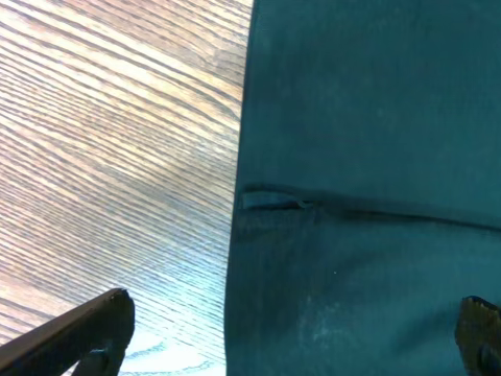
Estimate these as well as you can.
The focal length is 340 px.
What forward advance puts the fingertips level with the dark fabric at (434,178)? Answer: 0.105 m
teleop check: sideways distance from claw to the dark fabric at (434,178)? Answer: 0.078 m to the right
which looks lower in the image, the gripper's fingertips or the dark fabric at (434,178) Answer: the gripper's fingertips
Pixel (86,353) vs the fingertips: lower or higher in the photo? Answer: lower
